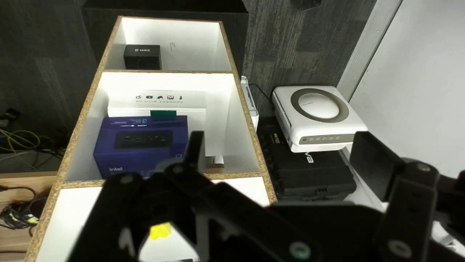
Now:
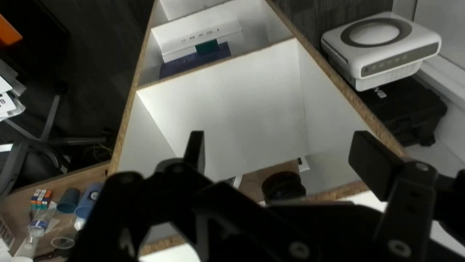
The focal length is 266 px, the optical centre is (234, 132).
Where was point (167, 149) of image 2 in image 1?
hidden
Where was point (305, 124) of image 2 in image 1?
hidden
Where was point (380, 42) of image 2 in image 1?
[321, 117]
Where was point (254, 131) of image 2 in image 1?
hidden
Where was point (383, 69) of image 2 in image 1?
[317, 143]
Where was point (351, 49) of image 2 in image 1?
[297, 114]
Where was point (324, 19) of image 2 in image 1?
[281, 75]
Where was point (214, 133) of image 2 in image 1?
hidden
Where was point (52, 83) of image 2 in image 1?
out of view
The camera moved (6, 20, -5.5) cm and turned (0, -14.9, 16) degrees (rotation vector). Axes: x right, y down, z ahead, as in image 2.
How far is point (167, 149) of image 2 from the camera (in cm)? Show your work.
Same point in image 1: hidden, so can't triangulate
Depth by eye ~ 51.6 cm
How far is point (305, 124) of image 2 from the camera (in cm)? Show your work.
Same point in image 1: hidden, so can't triangulate
Depth by eye ~ 57.3 cm
